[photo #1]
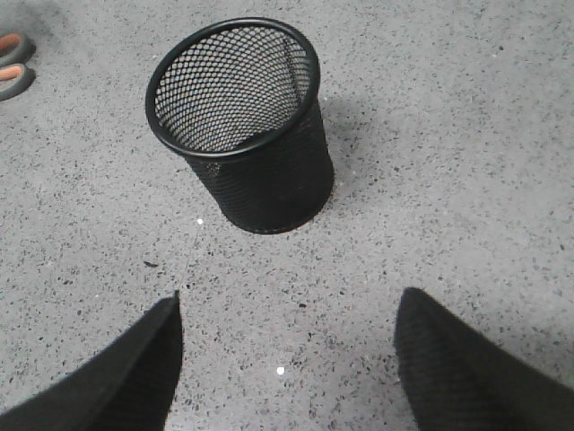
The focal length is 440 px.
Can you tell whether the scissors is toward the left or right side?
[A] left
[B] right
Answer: A
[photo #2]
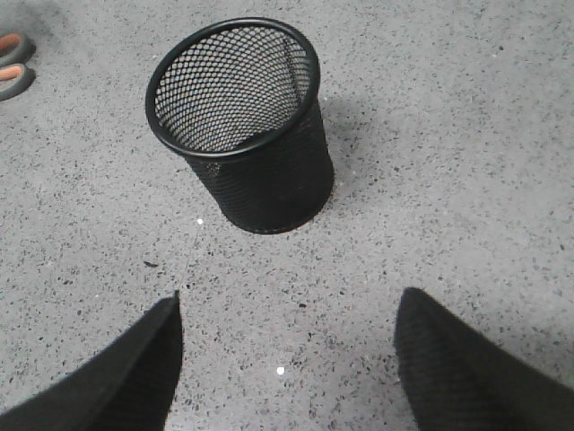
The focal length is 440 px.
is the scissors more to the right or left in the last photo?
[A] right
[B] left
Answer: B
